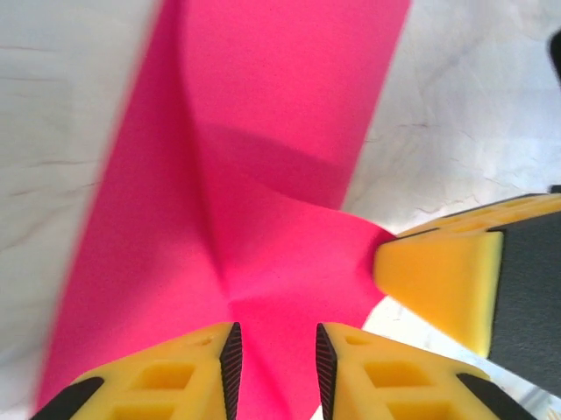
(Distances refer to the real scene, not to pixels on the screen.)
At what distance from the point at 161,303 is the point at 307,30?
10.6 cm

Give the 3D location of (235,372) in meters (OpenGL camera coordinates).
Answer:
(-0.010, -0.041, -0.087)

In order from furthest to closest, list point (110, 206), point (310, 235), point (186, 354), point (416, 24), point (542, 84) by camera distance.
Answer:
point (542, 84)
point (416, 24)
point (310, 235)
point (110, 206)
point (186, 354)

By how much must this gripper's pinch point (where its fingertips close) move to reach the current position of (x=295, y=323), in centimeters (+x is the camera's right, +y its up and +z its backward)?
(0.7, -0.9, -4.4)

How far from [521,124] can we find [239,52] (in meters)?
0.243

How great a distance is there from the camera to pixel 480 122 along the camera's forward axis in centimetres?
21.4

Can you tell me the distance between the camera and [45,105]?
3.20 inches

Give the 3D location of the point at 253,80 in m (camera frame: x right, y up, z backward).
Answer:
(-0.007, 0.043, -0.113)

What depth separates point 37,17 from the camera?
7.7cm

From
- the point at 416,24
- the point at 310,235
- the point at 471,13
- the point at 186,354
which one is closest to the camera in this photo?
the point at 186,354

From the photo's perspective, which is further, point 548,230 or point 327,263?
point 327,263

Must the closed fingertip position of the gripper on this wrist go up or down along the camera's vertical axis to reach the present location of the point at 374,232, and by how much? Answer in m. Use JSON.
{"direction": "up", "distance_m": 0.028}

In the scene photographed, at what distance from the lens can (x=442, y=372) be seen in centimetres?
6.3

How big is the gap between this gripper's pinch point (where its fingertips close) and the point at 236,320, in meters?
0.039

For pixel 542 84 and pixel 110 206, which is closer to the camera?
pixel 110 206

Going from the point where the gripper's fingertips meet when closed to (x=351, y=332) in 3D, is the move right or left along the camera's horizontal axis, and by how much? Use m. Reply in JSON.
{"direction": "right", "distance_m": 0.017}

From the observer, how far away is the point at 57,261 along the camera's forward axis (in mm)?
90

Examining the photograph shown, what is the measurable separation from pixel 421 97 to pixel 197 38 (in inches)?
4.70

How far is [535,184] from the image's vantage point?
0.979 ft

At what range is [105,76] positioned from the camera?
8.8 cm

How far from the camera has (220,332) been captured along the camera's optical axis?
3.21 inches

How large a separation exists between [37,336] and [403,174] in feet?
0.535

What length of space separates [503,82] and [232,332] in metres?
0.238

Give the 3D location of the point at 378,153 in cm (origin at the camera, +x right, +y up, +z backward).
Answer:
(4.8, 2.7, -16.0)

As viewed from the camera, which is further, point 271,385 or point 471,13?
point 471,13

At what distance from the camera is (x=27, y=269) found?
0.086 metres
